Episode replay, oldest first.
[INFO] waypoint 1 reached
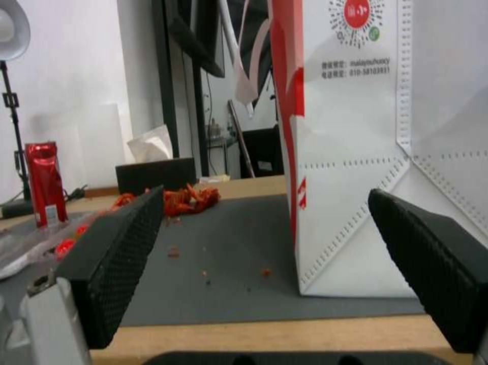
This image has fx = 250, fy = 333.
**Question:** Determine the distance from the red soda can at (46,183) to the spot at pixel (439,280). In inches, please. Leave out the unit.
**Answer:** 25.9

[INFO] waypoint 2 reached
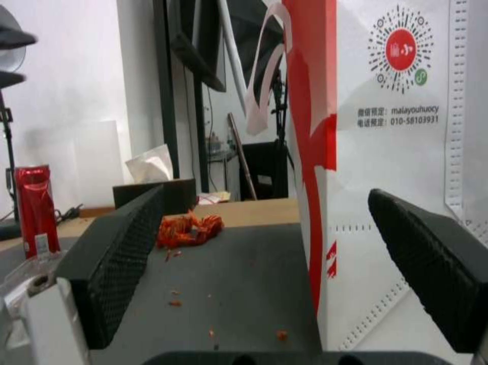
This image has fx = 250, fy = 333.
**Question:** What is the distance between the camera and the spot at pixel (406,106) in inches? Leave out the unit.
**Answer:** 7.2

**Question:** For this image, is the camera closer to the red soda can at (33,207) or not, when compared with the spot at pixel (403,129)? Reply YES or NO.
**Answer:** NO.

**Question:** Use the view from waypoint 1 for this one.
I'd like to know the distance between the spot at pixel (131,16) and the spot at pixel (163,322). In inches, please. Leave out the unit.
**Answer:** 36.5

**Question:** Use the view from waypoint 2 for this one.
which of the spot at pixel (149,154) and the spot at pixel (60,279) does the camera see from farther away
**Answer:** spot at pixel (149,154)

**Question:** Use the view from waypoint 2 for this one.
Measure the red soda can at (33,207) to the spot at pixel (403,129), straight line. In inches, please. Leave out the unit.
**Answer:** 24.1

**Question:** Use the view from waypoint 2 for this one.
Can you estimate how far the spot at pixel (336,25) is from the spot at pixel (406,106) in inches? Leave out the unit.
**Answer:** 2.7

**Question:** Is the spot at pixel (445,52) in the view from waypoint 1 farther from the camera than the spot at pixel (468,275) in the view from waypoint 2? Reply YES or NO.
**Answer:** YES.

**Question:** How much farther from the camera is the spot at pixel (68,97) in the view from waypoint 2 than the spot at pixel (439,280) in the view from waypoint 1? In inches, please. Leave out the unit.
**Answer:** 29.3

